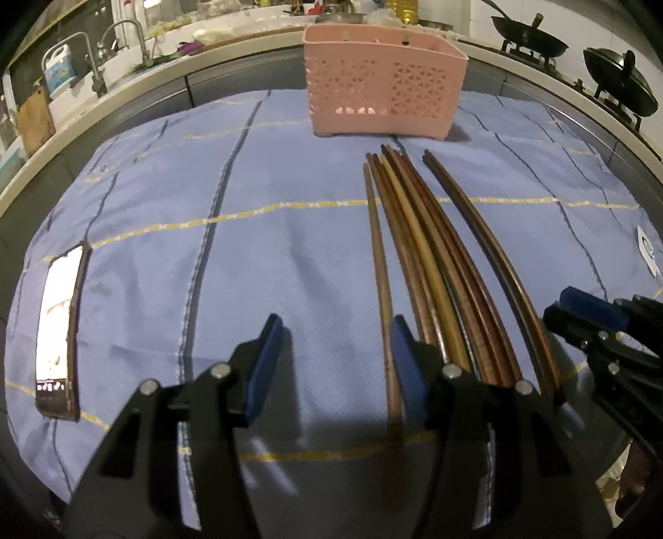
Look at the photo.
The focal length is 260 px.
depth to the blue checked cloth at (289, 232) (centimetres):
17
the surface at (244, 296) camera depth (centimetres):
14
